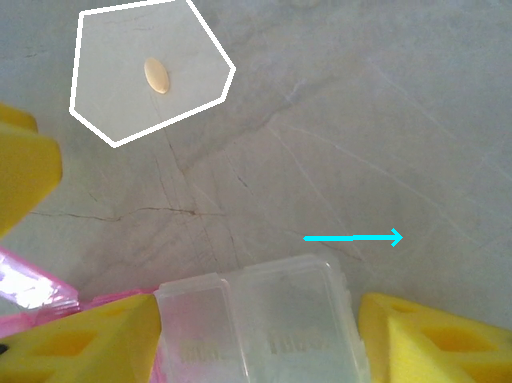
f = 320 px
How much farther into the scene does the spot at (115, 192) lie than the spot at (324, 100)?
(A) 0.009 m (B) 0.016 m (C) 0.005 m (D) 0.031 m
D
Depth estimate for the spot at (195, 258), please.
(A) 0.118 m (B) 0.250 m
A
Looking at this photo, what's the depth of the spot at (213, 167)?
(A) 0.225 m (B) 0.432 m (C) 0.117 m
C
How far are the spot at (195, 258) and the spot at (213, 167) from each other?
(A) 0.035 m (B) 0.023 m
A
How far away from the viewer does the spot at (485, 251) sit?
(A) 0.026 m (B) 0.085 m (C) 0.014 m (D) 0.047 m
B
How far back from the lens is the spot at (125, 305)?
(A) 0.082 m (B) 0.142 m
A
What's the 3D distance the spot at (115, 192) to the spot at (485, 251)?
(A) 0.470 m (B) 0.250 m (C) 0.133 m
C
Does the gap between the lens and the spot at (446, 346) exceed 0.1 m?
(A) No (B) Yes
A
